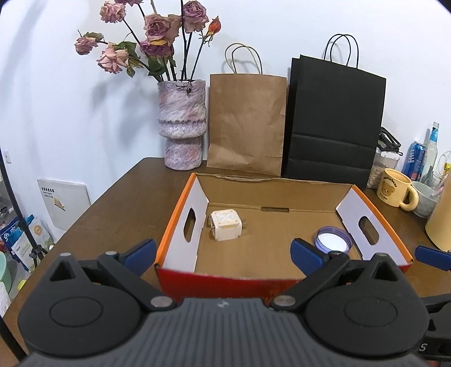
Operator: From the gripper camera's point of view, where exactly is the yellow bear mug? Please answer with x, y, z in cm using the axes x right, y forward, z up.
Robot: (46.3, 42.4, -1.1)
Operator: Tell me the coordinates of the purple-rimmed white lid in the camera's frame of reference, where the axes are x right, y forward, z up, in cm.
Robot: (19.6, 33.3, -9.2)
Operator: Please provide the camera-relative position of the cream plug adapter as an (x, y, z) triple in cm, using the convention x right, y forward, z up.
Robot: (0.4, 32.1, -5.7)
